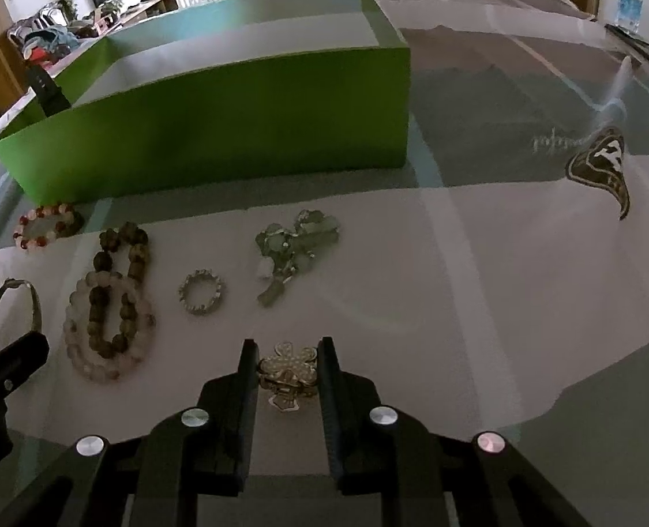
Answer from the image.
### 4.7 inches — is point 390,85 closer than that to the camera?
No

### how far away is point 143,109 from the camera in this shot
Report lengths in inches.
Around 6.1 inches

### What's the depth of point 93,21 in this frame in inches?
Around 88.8 inches

